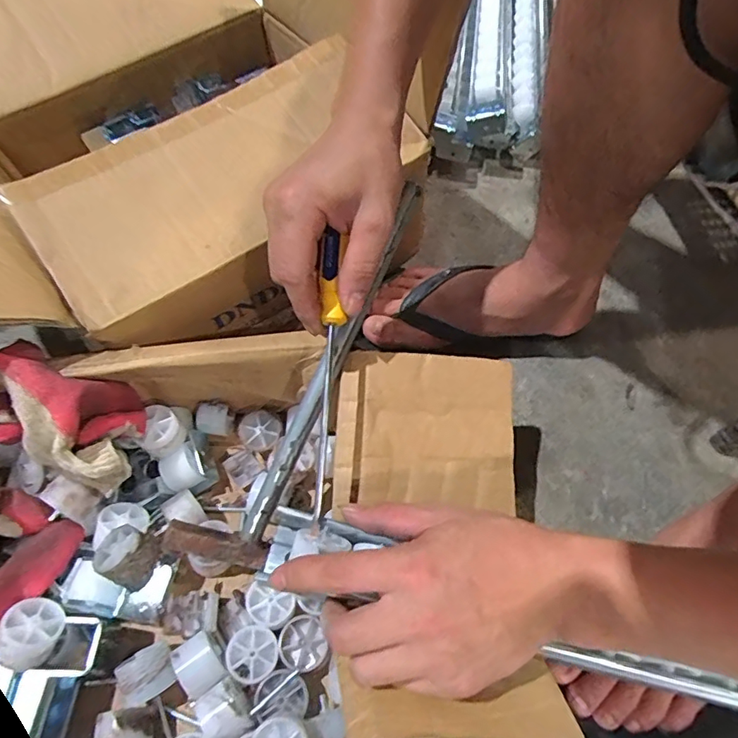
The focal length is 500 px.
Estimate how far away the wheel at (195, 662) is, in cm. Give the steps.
Edges: (177, 681), (221, 650)
Actual span ≈ 3.7 cm
Span in the image = √((221 − 177)² + (681 − 650)²) = 54 px
Depth = focal length × actual span ÷ span in the image = 500 × 3.7 ÷ 54 = 34.3 cm
